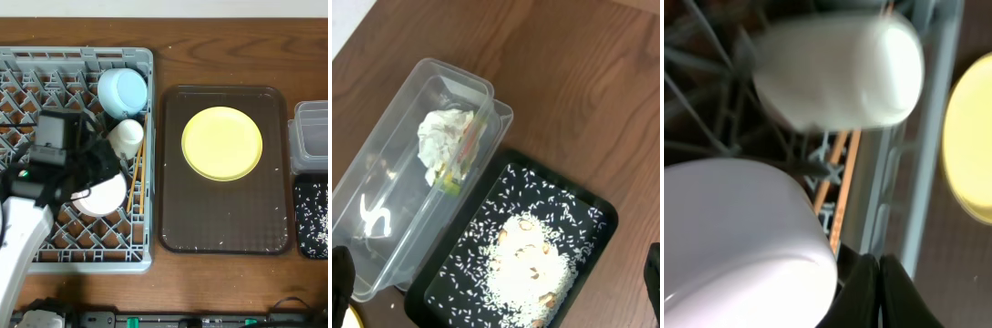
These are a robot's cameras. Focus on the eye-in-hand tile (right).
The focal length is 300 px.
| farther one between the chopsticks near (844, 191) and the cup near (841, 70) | the chopsticks |
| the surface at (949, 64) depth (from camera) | 6.9 in |
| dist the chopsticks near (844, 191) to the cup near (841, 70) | 4.4 in |
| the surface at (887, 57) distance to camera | 6.0 in |
